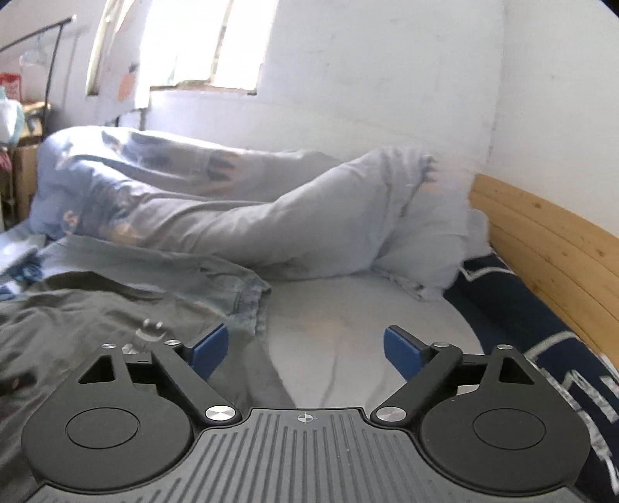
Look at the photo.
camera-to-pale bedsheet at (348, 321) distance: 636 millimetres.
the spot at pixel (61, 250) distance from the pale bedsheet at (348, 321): 738 millimetres.
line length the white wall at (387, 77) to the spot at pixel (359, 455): 1296 millimetres.
